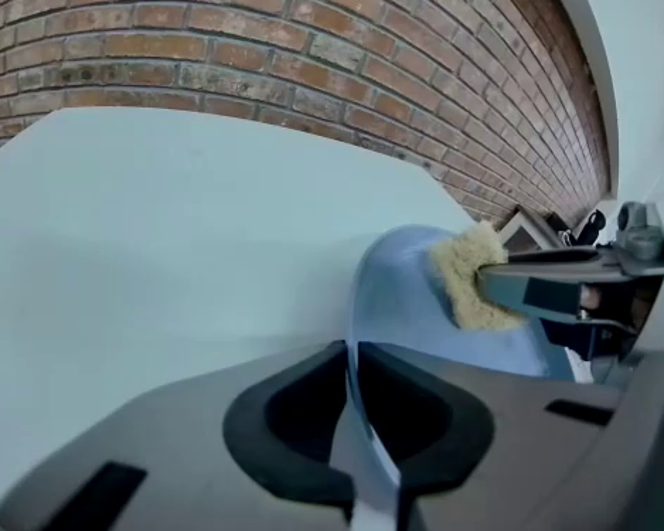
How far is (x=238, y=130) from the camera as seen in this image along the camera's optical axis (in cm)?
28.8

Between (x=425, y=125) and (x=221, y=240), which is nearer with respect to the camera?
(x=221, y=240)

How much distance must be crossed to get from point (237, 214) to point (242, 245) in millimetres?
37

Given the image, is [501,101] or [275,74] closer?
[275,74]

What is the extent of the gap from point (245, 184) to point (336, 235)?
0.111m

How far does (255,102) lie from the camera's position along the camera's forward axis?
1.236 ft

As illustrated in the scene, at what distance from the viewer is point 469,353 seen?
0.508 ft

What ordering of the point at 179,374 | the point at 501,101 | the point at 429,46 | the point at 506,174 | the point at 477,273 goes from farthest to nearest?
1. the point at 506,174
2. the point at 501,101
3. the point at 429,46
4. the point at 477,273
5. the point at 179,374

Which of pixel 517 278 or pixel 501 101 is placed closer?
pixel 517 278

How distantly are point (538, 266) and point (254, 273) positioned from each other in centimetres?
19.5

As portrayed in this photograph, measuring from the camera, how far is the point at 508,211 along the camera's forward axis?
3.051 feet

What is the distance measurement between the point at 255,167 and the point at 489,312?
0.931ft

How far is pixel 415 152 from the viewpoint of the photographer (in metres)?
0.555

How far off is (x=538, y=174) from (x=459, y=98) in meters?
0.762

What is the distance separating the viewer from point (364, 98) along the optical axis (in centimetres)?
40.9

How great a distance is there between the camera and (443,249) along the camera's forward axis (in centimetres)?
16.6

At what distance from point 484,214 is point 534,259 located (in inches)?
39.08

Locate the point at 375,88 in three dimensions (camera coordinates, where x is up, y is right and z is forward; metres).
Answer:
(0.411, 0.097, 0.393)

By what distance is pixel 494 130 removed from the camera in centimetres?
52.5

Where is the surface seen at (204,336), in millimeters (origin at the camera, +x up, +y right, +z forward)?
(-43, -75, 118)

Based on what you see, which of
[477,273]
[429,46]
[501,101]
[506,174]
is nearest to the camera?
[477,273]

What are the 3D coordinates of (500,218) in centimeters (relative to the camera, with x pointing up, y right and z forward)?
(23.8, 92.6, 96.0)

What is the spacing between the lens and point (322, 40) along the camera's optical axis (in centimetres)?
29.5
